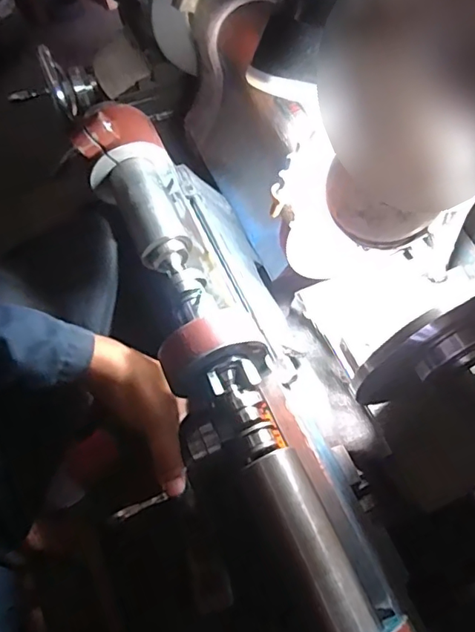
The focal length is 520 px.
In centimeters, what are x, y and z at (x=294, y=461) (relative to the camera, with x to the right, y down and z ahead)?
(4.0, 10.0, 37.3)

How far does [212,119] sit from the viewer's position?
2.243 ft

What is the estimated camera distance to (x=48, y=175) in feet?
5.08

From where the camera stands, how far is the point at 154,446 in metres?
0.46

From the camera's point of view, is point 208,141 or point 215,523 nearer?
point 208,141

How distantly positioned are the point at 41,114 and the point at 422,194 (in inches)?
58.37

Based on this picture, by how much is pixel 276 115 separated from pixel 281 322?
0.21 m

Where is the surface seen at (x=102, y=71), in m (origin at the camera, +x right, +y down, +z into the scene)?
(-0.203, -0.371, 0.777)

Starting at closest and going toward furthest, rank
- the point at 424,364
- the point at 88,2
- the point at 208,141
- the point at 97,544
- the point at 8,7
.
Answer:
the point at 424,364, the point at 208,141, the point at 97,544, the point at 8,7, the point at 88,2

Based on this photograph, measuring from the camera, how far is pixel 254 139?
24.44 inches

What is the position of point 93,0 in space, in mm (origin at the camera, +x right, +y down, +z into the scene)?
(-515, -1135, 1826)

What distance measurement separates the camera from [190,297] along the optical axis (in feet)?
1.42

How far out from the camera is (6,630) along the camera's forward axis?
454 mm

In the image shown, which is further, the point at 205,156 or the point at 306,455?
the point at 205,156

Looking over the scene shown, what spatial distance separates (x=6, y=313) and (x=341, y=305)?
12.90 inches

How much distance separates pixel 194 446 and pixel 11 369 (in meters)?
0.18

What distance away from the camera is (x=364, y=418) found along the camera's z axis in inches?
19.97

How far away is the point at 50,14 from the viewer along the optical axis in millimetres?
1861

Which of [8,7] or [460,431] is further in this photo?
[8,7]

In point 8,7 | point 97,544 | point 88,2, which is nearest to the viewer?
point 97,544

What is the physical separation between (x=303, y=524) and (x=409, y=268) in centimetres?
33.3

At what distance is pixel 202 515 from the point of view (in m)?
0.86

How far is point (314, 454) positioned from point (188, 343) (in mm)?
133
